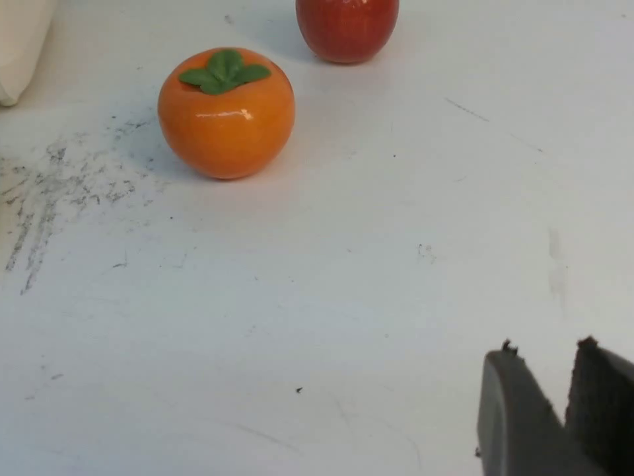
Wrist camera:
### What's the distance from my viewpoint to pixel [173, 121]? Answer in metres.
The estimated depth of pixel [173, 121] from the camera is 0.346 m.

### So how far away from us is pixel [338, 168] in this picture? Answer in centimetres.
Relative to the camera, pixel [338, 168] sits at a depth of 38.3 cm.

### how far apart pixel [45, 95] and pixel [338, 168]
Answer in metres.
The distance from pixel [45, 95] to pixel [338, 168] is 0.251 m.

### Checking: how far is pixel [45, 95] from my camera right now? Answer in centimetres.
The distance between the lens and pixel [45, 95] is 47.0 cm.

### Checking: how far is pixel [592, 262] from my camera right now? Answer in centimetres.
In this image, the depth of pixel [592, 262] is roughly 31.3 cm.

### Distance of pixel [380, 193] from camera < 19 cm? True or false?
False

